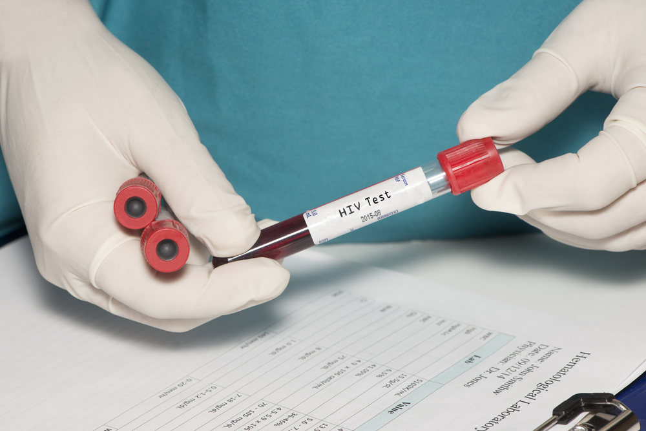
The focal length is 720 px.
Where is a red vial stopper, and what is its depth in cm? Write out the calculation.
Location: (470, 164)
Endpoints: (446, 173), (497, 154)
Size in pixels = sqrt((497 - 446)^2 + (173 - 154)^2) = 54 px
Real size: about 1.8 cm
Depth = focal length * real size / size in pixels = 720 * 1.8 / 54 = 24.0 cm
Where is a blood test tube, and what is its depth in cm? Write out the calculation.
Location: (380, 199)
Endpoints: (215, 264), (497, 153)
Size in pixels = sqrt((497 - 215)^2 + (264 - 153)^2) = 303 px
Real size: about 9.7 cm
Depth = focal length * real size / size in pixels = 720 * 9.7 / 303 = 23.0 cm
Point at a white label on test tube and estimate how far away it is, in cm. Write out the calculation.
Location: (367, 206)
Endpoints: (309, 229), (427, 183)
Size in pixels = sqrt((427 - 309)^2 + (229 - 183)^2) = 127 px
Real size: about 4.1 cm
Depth = focal length * real size / size in pixels = 720 * 4.1 / 127 = 23.2 cm
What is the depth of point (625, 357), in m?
0.213
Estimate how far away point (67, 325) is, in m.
0.259
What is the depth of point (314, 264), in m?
0.294
